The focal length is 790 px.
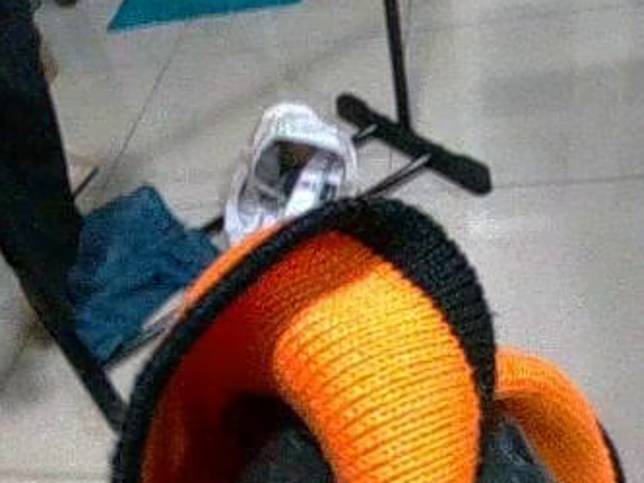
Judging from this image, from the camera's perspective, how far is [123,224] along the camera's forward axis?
4.041 ft

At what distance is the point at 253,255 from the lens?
7.0 cm

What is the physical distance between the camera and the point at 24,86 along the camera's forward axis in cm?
93.6

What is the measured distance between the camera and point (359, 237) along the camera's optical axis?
7.2 centimetres

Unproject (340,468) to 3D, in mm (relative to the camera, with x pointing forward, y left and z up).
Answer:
(64, -2, -19)

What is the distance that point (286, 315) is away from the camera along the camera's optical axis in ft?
0.228

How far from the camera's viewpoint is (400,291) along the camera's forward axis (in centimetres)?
6.9

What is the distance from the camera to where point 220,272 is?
73 mm

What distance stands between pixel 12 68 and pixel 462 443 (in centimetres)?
95.6

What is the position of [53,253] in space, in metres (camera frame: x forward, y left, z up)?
(0.999, 0.345, -0.016)

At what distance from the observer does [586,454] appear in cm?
9.7

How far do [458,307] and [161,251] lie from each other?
1147 millimetres

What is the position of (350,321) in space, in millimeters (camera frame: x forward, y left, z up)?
(67, -2, -7)

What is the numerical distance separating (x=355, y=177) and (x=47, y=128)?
470 mm

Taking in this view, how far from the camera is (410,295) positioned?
0.226 ft
